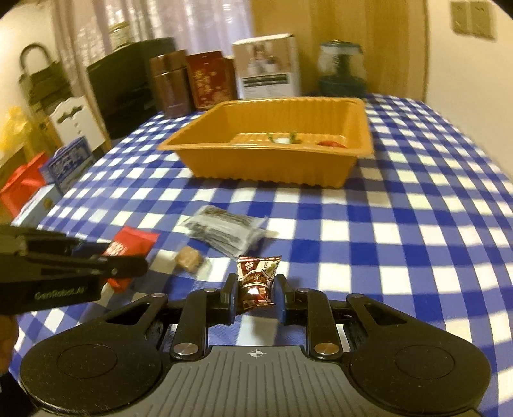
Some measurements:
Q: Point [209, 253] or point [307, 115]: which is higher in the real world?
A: point [307, 115]
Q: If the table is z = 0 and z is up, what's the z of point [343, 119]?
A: 3.0 centimeters
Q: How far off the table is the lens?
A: 17.3 centimeters
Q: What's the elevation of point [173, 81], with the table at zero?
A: 10.9 centimeters
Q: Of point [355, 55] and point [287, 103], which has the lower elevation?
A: point [287, 103]
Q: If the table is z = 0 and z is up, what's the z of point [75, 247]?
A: 6.6 centimeters
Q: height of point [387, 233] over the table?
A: 0.0 centimeters
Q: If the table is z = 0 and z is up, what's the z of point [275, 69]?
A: 10.0 centimeters
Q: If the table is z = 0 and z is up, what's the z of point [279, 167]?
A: 2.6 centimeters
